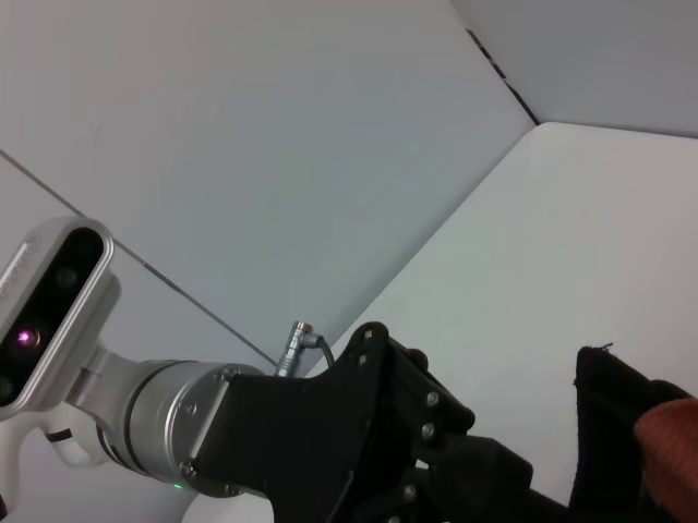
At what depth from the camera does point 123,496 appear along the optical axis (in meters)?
0.72

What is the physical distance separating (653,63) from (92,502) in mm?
693

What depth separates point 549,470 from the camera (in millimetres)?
446

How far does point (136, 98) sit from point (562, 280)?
414 mm

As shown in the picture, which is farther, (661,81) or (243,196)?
(243,196)

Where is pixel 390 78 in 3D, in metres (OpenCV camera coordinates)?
(0.037, -0.195, 0.700)

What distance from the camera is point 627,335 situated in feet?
1.57

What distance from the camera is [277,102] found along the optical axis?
0.66m

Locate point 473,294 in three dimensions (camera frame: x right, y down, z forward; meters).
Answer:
(0.113, 0.030, 0.633)

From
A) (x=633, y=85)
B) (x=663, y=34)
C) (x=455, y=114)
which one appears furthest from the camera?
(x=455, y=114)

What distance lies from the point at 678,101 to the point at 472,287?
0.24 meters

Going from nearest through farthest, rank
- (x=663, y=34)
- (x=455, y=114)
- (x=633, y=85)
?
(x=663, y=34)
(x=633, y=85)
(x=455, y=114)

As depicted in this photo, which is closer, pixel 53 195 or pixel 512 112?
pixel 53 195

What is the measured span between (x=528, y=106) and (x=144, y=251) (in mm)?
465

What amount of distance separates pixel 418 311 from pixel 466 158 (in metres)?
0.21

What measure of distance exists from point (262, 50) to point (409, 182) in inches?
8.56

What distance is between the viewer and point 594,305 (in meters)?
0.52

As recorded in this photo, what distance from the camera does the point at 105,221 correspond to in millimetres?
633

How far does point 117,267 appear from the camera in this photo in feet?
2.13

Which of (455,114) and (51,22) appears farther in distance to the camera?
(455,114)

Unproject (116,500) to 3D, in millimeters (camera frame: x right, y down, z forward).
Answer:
(-259, 257, 721)

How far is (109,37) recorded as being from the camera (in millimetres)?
586

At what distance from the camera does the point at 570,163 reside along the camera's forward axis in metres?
0.68
